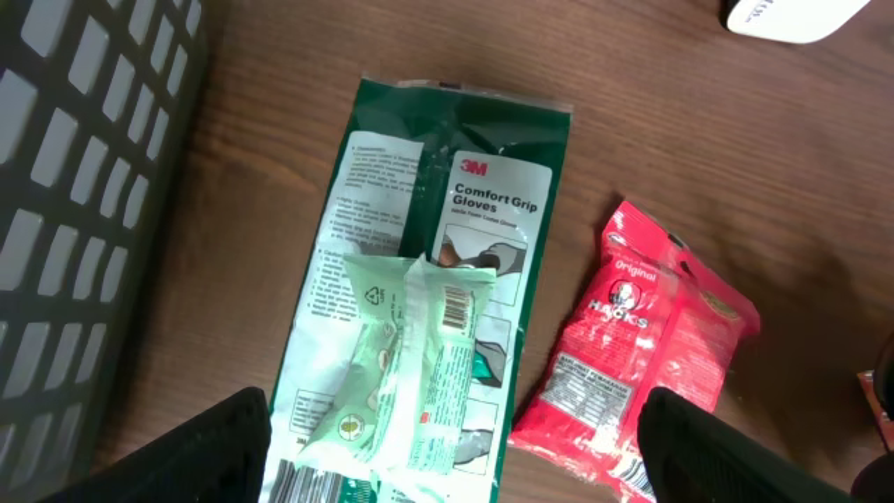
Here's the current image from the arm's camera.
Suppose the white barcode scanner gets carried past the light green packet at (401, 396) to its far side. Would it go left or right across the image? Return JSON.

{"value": "left"}

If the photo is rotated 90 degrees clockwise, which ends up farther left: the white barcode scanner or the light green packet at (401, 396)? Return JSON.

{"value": "the light green packet"}

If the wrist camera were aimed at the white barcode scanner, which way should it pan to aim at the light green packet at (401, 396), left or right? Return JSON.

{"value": "left"}

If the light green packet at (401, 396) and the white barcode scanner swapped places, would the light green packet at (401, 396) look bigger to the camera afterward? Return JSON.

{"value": "no"}

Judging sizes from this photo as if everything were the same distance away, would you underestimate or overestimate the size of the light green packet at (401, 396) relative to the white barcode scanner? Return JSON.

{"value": "overestimate"}

